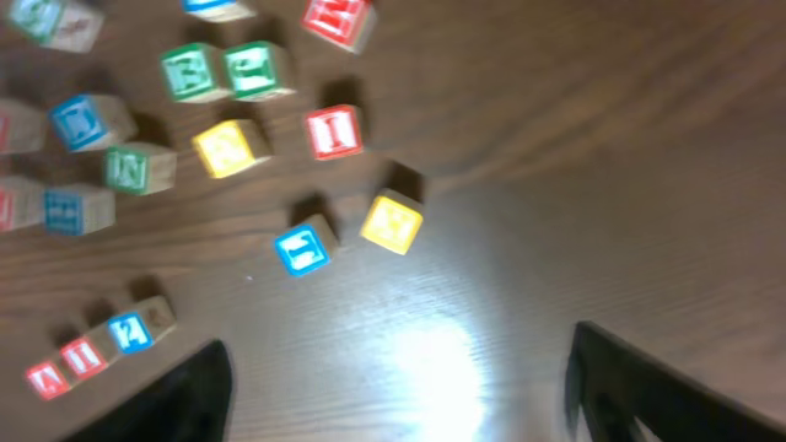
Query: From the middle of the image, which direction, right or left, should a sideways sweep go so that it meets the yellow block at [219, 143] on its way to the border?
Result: left
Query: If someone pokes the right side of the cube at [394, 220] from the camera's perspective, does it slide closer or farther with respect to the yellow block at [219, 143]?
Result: closer
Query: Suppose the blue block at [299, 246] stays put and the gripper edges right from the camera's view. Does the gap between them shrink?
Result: no
